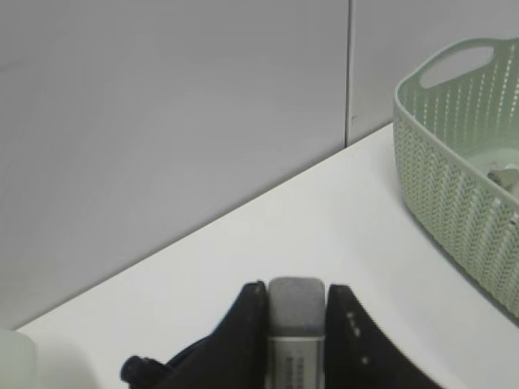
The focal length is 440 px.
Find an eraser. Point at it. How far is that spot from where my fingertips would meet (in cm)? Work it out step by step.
Where the fingertips would meet: at (296, 328), depth ≈ 12.0 cm
Eraser: at (295, 344), depth ≈ 10.5 cm
Ahead = object depth - fingertip depth = 10.5 - 12.0 = -1.5 cm
Right of the fingertips ≈ -0.1 cm
Down from the fingertips ≈ -0.1 cm
Total distance = √(ahead² + right² + down²) = √((-1.5)² + (-0.1)² + (-0.1)²) = 1.5 cm
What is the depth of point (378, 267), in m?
0.296
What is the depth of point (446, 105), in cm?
32.8
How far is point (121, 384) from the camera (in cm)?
25.5
